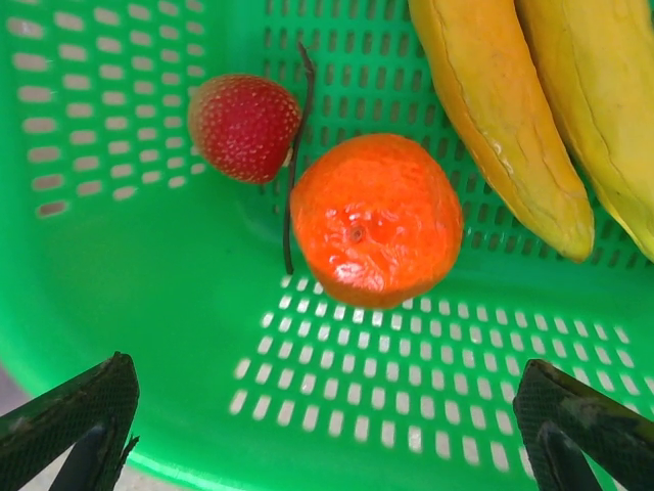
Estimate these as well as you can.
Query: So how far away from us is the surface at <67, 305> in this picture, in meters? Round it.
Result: 0.11 m
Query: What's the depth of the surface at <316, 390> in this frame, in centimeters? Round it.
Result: 12 cm
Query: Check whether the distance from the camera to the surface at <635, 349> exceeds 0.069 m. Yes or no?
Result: yes
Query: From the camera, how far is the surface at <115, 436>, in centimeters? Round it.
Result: 9 cm
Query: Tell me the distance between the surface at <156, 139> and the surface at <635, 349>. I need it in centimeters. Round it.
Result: 19 cm
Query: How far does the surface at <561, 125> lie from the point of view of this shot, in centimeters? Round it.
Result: 13 cm
